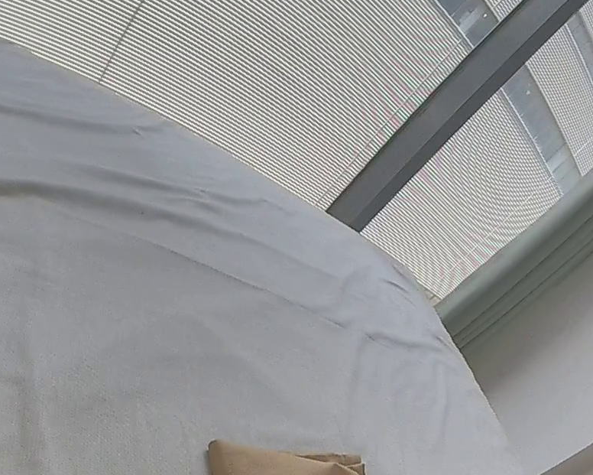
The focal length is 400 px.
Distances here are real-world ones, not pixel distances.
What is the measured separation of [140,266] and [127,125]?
0.506 meters

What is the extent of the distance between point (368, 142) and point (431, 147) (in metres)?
0.225

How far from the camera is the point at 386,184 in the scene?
149.9 centimetres

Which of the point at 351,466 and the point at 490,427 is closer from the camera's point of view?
the point at 351,466

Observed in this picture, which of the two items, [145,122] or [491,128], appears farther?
[491,128]

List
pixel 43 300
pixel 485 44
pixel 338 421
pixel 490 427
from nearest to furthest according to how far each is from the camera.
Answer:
pixel 43 300, pixel 338 421, pixel 490 427, pixel 485 44

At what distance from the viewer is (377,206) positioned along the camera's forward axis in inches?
60.65

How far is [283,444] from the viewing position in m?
0.409

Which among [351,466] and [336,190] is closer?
[351,466]

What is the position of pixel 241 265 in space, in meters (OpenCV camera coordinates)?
(-0.094, 0.046, 0.680)

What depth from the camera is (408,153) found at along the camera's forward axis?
4.852ft

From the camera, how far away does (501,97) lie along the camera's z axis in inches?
56.19

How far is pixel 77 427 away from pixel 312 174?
4.374 ft

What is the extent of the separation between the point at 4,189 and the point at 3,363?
26.3 centimetres

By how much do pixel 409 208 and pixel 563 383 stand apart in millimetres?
1162

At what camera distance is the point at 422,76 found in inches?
56.54

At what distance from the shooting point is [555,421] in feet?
5.261

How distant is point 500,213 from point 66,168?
1672 millimetres

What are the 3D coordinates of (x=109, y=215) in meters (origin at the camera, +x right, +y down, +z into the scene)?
(-0.260, -0.043, 0.541)

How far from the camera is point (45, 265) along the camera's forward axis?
390 millimetres

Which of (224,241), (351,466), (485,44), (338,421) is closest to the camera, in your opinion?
(351,466)

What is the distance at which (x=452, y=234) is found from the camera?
1.714m

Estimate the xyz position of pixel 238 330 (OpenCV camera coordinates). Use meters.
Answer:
(-0.079, 0.124, 0.526)
